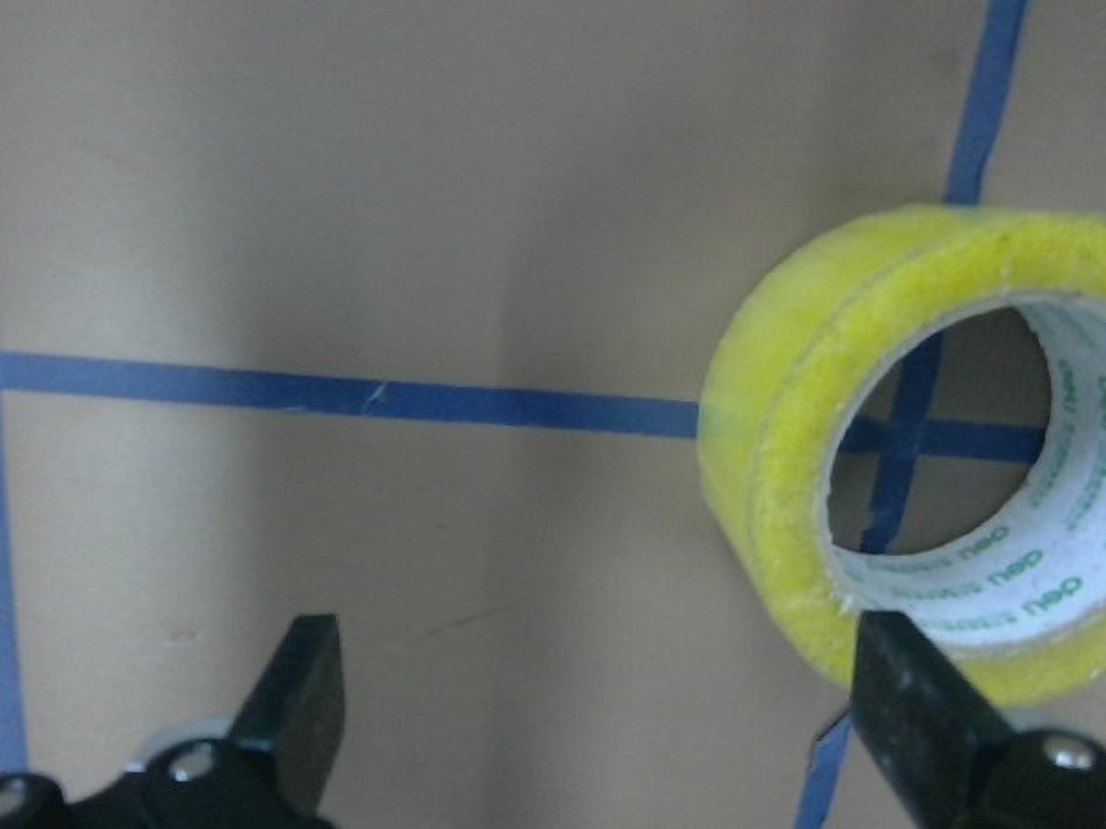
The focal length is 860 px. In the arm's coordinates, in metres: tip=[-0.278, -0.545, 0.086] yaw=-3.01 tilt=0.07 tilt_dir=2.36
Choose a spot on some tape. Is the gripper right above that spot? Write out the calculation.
Tape: pixel (1009, 596)
Spot straight below the gripper: (570, 508)
Offset right in the image ≈ 0.106 m
Offset up in the image ≈ -0.016 m
Image right, in the arm's axes = (cos(yaw), sin(yaw)) = (cos(-3.01), sin(-3.01)) = (-0.991, -0.131)
Image up, in the arm's axes = (-sin(yaw), cos(yaw)) = (0.131, -0.991)
Move = offset right × image right + offset up × image up = 0.106 × (-0.991, -0.131) + (-0.016) × (0.131, -0.991) = (-0.107, 0.002) m
New position = tip + move = (-0.278, -0.545) + (-0.107, 0.002) = (-0.385, -0.543) m
Length of the move = √((-0.107)² + 0.002²) = 0.107 m
Lined up (within 0.02 m)? 0.107 ≥ 0.02, so no
